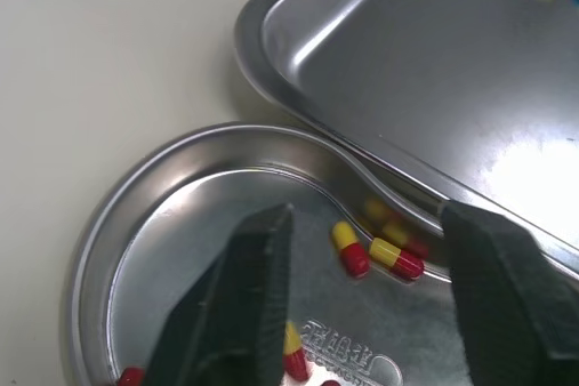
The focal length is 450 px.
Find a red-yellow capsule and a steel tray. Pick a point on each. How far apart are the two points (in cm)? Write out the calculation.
Red-yellow capsule: at (354, 258), depth ≈ 15.9 cm
Steel tray: at (539, 110), depth ≈ 21.9 cm
Offset in the image plane ≈ 11.2 cm
Depth offset = 21.9 − 15.9 = 6.0 cm
Straight-line distance = √(offset in the image plane² + depth offset²) = √(11.2² + 6.0²) = 12.7 cm
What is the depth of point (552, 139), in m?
0.209
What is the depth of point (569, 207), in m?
0.190
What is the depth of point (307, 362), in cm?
14.2
